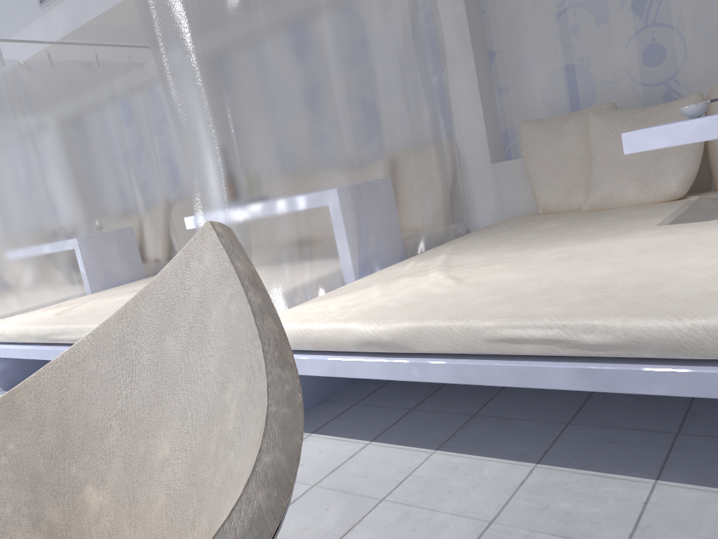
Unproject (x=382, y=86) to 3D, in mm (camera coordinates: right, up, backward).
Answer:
(106, 821, -2794)

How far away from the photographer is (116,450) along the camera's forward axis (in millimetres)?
1015

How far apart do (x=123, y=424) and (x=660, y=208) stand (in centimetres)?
235

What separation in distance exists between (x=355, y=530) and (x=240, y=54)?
1592 mm

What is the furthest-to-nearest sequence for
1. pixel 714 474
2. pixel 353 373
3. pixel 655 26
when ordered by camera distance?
pixel 655 26
pixel 353 373
pixel 714 474

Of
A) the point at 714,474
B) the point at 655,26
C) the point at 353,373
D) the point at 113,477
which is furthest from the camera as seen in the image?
the point at 655,26

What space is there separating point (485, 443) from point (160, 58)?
1.53m

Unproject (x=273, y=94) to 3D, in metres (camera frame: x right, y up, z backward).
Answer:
(-0.31, 0.64, -2.26)

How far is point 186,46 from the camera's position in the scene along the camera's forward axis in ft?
6.43

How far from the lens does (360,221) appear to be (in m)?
2.60

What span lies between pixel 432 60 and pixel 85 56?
269 cm

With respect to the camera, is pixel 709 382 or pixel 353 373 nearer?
pixel 709 382

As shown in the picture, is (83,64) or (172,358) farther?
(83,64)

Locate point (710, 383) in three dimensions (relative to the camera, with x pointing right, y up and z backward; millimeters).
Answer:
(660, -214, -1167)

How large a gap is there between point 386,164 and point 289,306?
93 cm

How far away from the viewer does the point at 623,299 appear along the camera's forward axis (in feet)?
4.54

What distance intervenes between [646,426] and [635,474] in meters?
0.25

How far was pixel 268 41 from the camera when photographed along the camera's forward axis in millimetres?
2289

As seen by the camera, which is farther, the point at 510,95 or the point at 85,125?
the point at 85,125

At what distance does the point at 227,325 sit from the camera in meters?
0.90

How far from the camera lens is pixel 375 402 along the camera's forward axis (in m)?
2.18

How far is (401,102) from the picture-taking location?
3.00 meters

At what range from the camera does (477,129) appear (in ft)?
11.5
